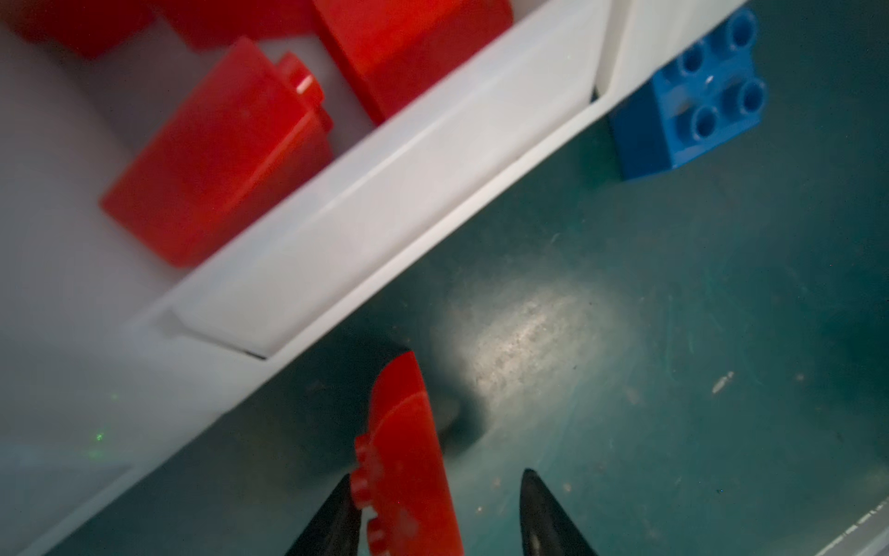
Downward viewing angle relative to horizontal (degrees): 76°
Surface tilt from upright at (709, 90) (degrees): 79°
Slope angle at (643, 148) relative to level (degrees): 82°
